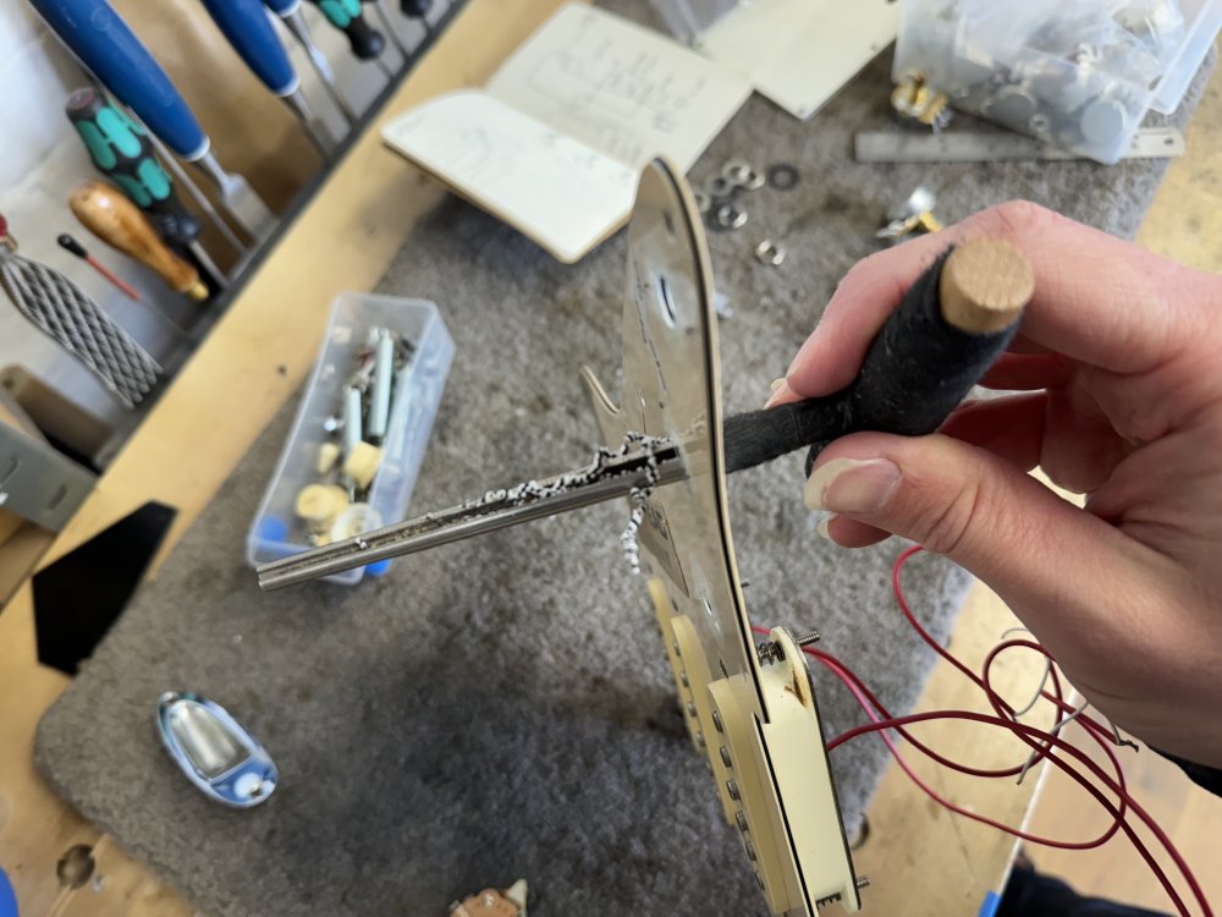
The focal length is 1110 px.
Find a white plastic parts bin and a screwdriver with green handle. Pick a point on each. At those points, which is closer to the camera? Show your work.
White plastic parts bin: at (326, 404), depth ≈ 58.1 cm
Screwdriver with green handle: at (137, 171), depth ≈ 52.7 cm
Comparison: 52.7 < 58.1
Closer: screwdriver with green handle
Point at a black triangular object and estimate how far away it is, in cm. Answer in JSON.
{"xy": [94, 586], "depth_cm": 54.8}
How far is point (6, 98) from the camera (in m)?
0.523
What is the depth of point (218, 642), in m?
0.534
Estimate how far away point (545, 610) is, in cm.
52.9
